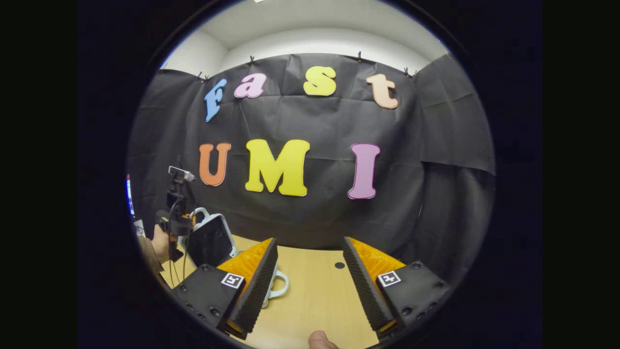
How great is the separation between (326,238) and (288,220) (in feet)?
0.787

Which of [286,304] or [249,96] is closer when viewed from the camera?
[286,304]

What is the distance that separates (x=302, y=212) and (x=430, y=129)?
3.144 feet

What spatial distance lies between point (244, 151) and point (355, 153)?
0.597 metres

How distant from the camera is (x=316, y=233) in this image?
854mm

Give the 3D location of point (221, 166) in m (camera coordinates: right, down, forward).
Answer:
(-0.528, -0.157, 0.859)

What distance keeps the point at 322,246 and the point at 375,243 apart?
31.1 centimetres

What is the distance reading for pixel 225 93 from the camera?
0.772m

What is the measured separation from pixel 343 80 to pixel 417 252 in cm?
130.8

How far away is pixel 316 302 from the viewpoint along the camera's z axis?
1.601ft

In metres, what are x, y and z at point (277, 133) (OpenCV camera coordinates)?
(-0.155, -0.325, 0.767)

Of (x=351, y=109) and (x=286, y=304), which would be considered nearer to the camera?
(x=286, y=304)

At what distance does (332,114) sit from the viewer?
730mm

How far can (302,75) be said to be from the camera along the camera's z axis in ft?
2.267

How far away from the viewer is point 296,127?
0.752 m

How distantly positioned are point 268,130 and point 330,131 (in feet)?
1.065

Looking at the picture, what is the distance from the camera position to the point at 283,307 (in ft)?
1.466

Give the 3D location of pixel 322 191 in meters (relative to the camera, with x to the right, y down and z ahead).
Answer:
(0.075, 0.014, 0.794)

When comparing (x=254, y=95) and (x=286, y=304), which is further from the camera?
(x=254, y=95)

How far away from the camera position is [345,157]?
75.6 cm

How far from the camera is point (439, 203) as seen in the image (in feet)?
2.286
